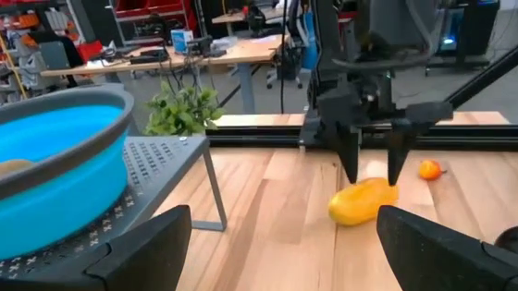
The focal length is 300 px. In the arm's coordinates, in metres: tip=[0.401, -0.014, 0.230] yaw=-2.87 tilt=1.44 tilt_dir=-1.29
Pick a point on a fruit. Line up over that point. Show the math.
Fruit: pixel (361, 200)
Spot straight below the gripper: below the image
Offset right in the image ≈ 0.112 m
Offset up in the image ≈ 0.253 m
Image right, in the arm's axes = (cos(yaw), sin(yaw)) = (cos(-2.87), sin(-2.87)) = (-0.963, -0.268)
Image up, in the arm's axes = (-sin(yaw), cos(yaw)) = (0.268, -0.963)
Move = offset right × image right + offset up × image up = 0.112 × (-0.963, -0.268) + 0.253 × (0.268, -0.963) = (-0.040, -0.274) m
Goal = tip + move = (0.401, -0.014) + (-0.040, -0.274) = (0.361, -0.288) m
Distance to move = √((-0.040)² + (-0.274)²) = 0.277 m
Already lined up (within 0.02 m)? 0.277 ≥ 0.02, so no
